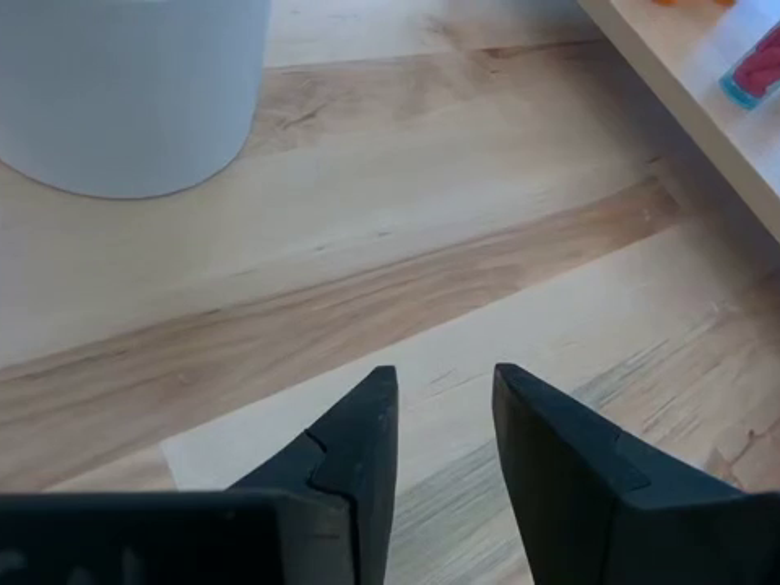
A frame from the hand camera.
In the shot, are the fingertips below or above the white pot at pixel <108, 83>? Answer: Below.
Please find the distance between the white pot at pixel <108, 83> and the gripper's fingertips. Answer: About 0.108 m.
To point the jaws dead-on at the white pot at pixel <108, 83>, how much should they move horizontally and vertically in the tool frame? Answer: Left by 0.080 m and up by 0.061 m.
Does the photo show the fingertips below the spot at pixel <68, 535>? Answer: No.
